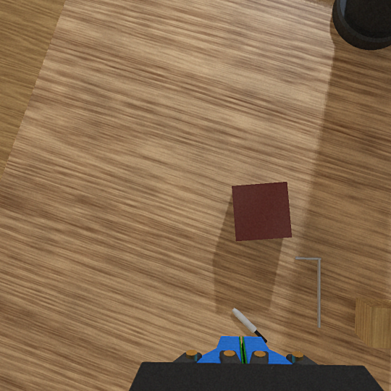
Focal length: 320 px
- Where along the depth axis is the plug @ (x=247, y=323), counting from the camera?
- 0.35 m
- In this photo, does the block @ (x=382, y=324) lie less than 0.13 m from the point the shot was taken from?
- No
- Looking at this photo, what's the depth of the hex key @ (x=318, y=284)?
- 0.35 m
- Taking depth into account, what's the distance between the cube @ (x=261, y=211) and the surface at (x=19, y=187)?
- 0.29 m
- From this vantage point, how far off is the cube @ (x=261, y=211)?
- 0.31 m
